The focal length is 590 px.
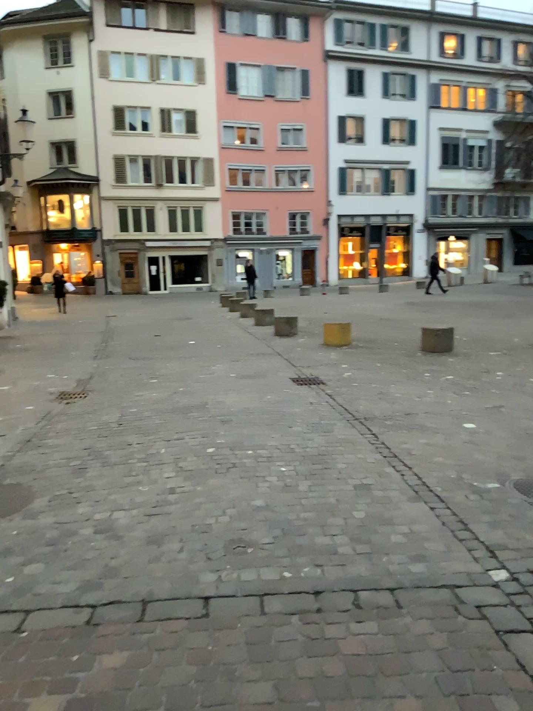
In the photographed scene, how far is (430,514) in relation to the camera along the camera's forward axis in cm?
324

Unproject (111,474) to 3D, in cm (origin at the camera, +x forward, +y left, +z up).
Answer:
(403, 106, -87)

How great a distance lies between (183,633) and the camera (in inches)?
87.0

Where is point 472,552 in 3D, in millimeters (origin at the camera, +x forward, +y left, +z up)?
(2785, -983, -975)

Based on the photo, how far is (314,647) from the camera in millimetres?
2100

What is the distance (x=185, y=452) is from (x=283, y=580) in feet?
6.57

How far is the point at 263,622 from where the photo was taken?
2.26 meters

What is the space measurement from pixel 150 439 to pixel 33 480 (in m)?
1.03

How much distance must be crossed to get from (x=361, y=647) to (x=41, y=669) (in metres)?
1.12

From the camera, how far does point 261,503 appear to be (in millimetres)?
3441

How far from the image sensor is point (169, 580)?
2602 mm

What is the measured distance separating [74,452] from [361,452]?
2214 mm

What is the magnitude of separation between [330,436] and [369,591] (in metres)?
2.33

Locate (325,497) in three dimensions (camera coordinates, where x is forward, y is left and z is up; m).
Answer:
(3.51, -0.36, -0.90)

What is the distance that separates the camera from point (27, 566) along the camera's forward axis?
9.18ft

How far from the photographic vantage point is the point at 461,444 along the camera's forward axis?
14.5 ft

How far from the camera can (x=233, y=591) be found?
98.0 inches

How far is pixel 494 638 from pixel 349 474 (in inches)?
70.3
